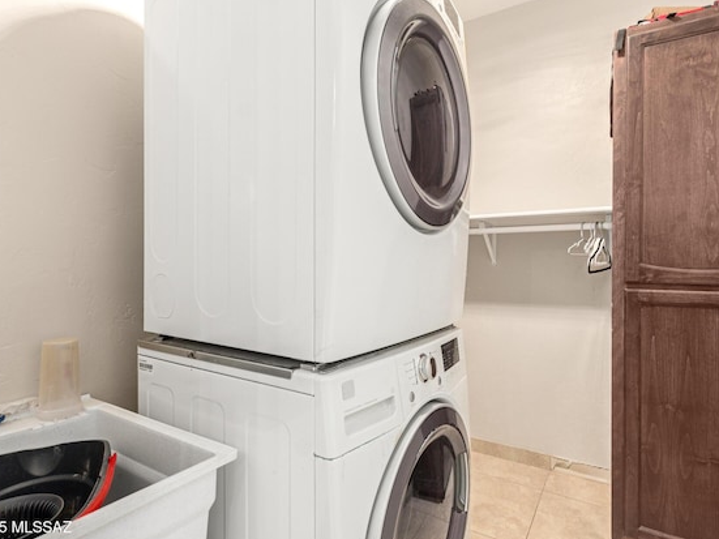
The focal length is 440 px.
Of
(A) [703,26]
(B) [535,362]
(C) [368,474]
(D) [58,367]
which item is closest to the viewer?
(C) [368,474]

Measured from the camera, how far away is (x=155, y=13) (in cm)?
116

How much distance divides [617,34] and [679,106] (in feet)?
1.23

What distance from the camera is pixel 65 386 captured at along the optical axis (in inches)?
43.0

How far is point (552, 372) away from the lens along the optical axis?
243 centimetres

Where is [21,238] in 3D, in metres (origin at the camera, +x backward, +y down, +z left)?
(-1.12, -0.08, 0.84)

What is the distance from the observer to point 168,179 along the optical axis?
1.13 meters

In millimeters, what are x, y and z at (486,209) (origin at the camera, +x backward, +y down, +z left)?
(-2663, -369, -780)

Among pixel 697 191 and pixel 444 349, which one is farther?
pixel 697 191

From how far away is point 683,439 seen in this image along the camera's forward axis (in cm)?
153

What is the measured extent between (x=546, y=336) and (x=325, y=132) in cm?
207

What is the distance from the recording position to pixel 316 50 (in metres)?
0.86

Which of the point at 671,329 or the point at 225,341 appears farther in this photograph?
the point at 671,329

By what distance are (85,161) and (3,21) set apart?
344mm

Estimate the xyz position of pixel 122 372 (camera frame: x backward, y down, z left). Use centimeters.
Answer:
(-134, 31, 71)

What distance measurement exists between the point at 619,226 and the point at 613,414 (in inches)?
28.6

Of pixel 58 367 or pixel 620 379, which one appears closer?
pixel 58 367

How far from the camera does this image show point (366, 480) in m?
0.88

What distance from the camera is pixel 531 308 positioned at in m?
2.50

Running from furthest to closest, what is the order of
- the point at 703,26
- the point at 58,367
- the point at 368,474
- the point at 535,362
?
the point at 535,362 > the point at 703,26 > the point at 58,367 > the point at 368,474

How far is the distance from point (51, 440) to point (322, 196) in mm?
876

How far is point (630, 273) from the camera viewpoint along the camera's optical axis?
5.29 feet

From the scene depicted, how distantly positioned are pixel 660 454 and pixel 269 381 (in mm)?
1524
